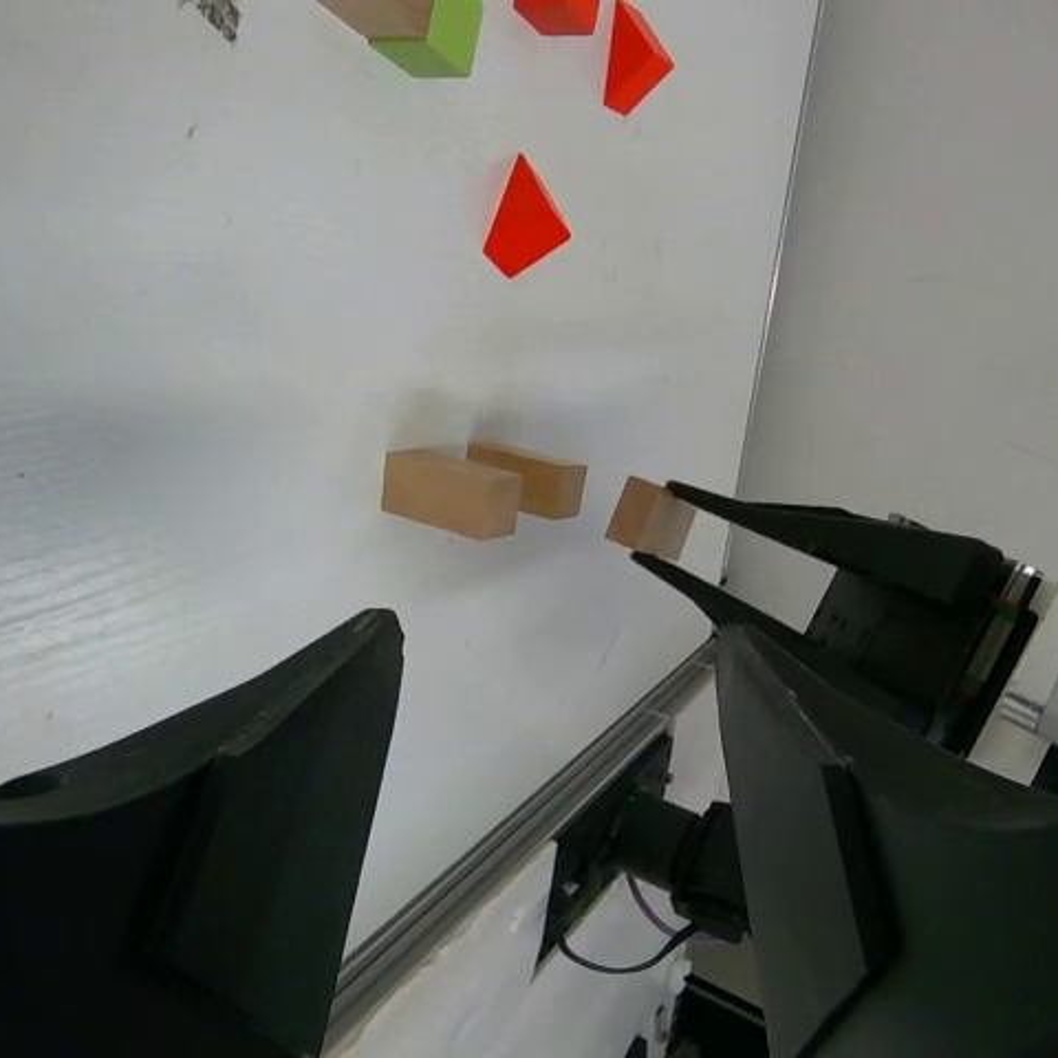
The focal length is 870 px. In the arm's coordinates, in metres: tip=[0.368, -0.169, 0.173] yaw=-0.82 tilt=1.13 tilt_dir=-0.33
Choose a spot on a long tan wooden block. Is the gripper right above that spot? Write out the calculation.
Long tan wooden block: at (439, 490)
Where the gripper would land: (10, 472)
Offset right in the picture ≈ 0.137 m
Offset up in the picture ≈ -0.048 m
Picture right, in the arm's axes = (cos(yaw), sin(yaw)) = (cos(-0.82), sin(-0.82)) = (0.682, -0.731)
Picture up, in the arm's axes = (-sin(yaw), cos(yaw)) = (0.731, 0.682)
Move = offset right · picture right + offset up · picture up = 0.137 · (0.682, -0.731) + (-0.048) · (0.731, 0.682) = (0.058, -0.133) m
New position = tip + move = (0.368, -0.169) + (0.058, -0.133) = (0.426, -0.302) m
Length of the move = √(0.058² + (-0.133)²) = 0.145 m
Lined up (within 0.02 m)? 0.145 ≥ 0.02, so no
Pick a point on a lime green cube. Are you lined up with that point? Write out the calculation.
Lime green cube: at (444, 54)
Where the gripper would land: (10, 472)
Offset right in the picture ≈ 0.151 m
Offset up in the picture ≈ 0.102 m
Picture right, in the arm's axes = (cos(yaw), sin(yaw)) = (cos(-0.82), sin(-0.82)) = (0.682, -0.731)
Picture up, in the arm's axes = (-sin(yaw), cos(yaw)) = (0.731, 0.682)
Move = offset right · picture right + offset up · picture up = 0.151 · (0.682, -0.731) + 0.102 · (0.731, 0.682) = (0.178, -0.041) m
New position = tip + move = (0.368, -0.169) + (0.178, -0.041) = (0.546, -0.210) m
Length of the move = √(0.178² + (-0.041)²) = 0.183 m
Lined up (within 0.02 m)? 0.183 ≥ 0.02, so no
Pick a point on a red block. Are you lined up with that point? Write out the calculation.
Red block: at (527, 230)
Where the gripper would land: (10, 472)
Offset right in the picture ≈ 0.219 m
Offset up in the picture ≈ 0.039 m
Picture right, in the arm's axes = (cos(yaw), sin(yaw)) = (cos(-0.82), sin(-0.82)) = (0.682, -0.731)
Picture up, in the arm's axes = (-sin(yaw), cos(yaw)) = (0.731, 0.682)
Move = offset right · picture right + offset up · picture up = 0.219 · (0.682, -0.731) + 0.039 · (0.731, 0.682) = (0.178, -0.133) m
New position = tip + move = (0.368, -0.169) + (0.178, -0.133) = (0.546, -0.302) m
Length of the move = √(0.178² + (-0.133)²) = 0.222 m
Lined up (within 0.02 m)? 0.222 ≥ 0.02, so no
